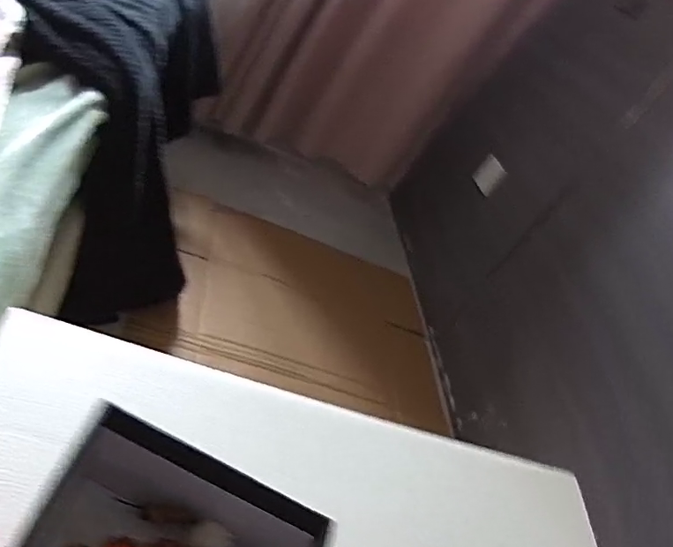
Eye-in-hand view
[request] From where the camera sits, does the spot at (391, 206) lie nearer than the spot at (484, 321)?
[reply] No
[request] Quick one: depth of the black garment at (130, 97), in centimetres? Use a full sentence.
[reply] The black garment at (130, 97) appears at a camera distance of 56.7cm.
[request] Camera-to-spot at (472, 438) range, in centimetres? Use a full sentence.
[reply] Relative to the camera, the spot at (472, 438) sits at a depth of 102.9cm.
